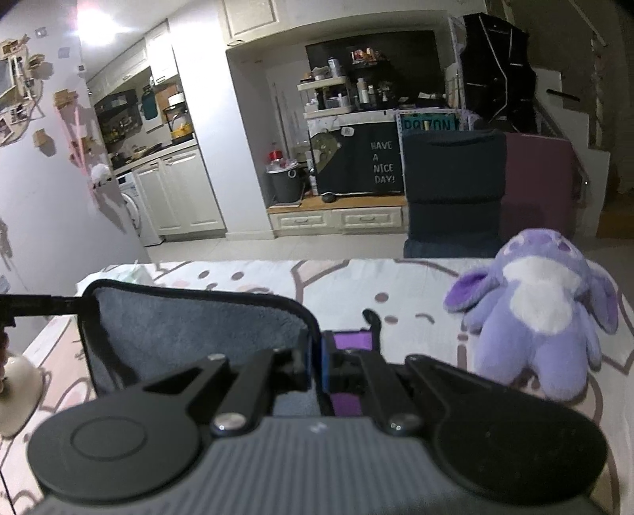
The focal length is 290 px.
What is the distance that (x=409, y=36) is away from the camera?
60.68 inches

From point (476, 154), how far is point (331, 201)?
1325 millimetres

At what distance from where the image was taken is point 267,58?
1.900 metres

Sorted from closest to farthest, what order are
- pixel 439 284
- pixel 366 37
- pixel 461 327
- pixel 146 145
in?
pixel 461 327
pixel 439 284
pixel 366 37
pixel 146 145

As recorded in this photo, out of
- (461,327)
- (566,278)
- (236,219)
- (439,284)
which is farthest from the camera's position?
(236,219)

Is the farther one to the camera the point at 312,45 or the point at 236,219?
the point at 236,219

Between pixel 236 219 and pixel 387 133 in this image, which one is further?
pixel 236 219

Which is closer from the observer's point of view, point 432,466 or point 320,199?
point 432,466

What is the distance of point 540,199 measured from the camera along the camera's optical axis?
1.337 meters

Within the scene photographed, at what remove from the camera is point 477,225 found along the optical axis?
101.0 cm

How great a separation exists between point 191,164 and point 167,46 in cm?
105.4

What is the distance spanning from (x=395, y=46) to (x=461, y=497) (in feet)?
7.673

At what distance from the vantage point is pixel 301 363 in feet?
0.314

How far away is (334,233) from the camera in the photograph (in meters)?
2.190

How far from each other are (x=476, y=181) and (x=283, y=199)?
156.0cm

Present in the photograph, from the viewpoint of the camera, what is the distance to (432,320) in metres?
0.353

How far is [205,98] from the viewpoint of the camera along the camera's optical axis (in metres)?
1.776

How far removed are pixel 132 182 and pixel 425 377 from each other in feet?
10.236

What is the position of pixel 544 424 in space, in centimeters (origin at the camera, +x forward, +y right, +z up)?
(4.4, 5.0, -3.5)

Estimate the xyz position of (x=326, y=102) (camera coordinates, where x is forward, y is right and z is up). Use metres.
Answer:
(1.764, 0.059, 1.121)

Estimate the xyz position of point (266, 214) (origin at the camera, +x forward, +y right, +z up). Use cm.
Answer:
(224.8, -39.4, 42.4)

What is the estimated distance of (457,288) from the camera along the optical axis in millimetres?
370

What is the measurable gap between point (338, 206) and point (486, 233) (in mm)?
1199
